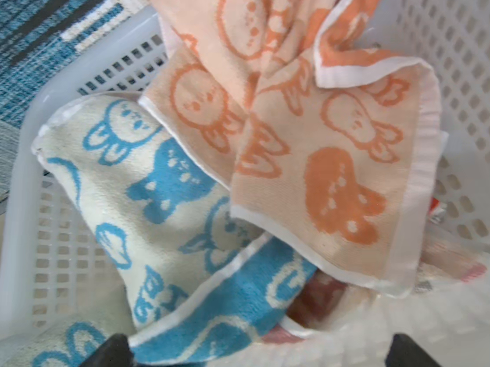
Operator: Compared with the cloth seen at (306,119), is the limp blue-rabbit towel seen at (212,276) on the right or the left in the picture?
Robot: left
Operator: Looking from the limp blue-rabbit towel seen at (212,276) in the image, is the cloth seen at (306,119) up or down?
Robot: up
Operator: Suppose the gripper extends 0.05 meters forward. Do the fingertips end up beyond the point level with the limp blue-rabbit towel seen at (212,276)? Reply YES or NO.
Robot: NO
